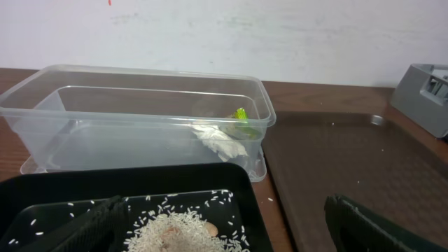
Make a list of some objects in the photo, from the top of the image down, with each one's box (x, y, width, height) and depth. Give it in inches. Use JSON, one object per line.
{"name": "gray plastic device", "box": [391, 64, 57, 74], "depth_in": 19.0}
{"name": "clear plastic container", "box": [0, 65, 276, 116], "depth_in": 9.2}
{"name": "dark brown tray", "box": [262, 112, 186, 140], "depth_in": 14.6}
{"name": "black tray", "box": [0, 164, 273, 87], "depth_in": 11.3}
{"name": "white rice pile", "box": [125, 211, 124, 41], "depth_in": 9.4}

